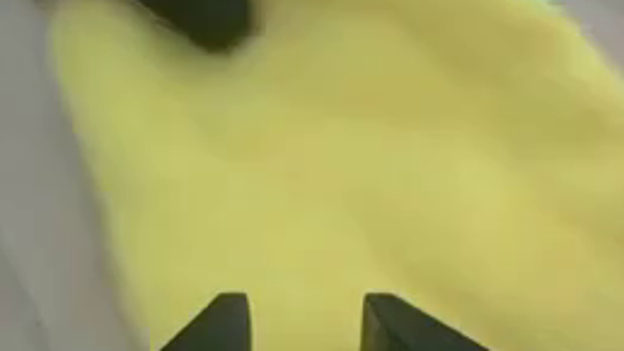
From the lens, pixel column 441, row 37 is about 6.7 in away.
The distance from the camera to pixel column 337, row 269 comes out to 5.9 in.
The depth of pixel column 390, row 153 is 6.4 in.
In this image, the depth of pixel column 576, row 73 is roughly 6.0 in.
The segment joining pixel column 388, row 136 and pixel column 422, row 160 has a length of 0.4 in.
From pixel column 337, row 269 to pixel column 441, row 37 it is 2.2 in.
The camera sees pixel column 422, row 160 at a depth of 6.3 in.
The image puts pixel column 325, row 206 at a depth of 6.3 in.
